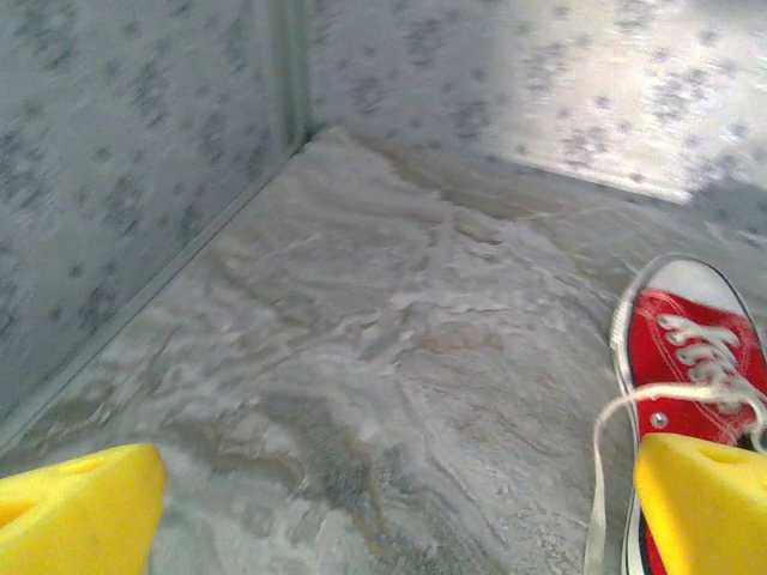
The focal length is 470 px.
Which side edge of the image does the marble at (368, 382) manage to be nearer to than the shoe at (683, 330), right or left?
Answer: Left
If a robot that mixes up left and right were told to grab the one on the left in this view, which of the marble at (368, 382) or the shoe at (683, 330) would it grab?
Answer: The shoe
